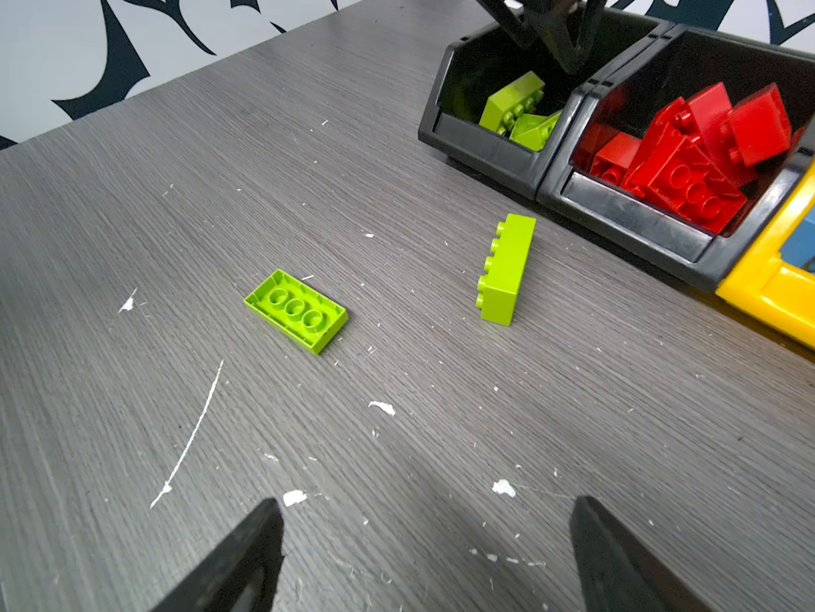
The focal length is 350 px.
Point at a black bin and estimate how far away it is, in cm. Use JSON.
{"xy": [692, 59], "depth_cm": 28.3}
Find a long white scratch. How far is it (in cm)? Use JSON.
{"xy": [165, 488], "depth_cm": 18.7}
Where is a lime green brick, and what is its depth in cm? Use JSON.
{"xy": [517, 99], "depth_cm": 32.1}
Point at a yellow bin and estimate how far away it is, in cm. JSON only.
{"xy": [798, 297], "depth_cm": 18.4}
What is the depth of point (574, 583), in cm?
15.6
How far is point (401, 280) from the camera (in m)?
0.26
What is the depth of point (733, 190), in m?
0.22
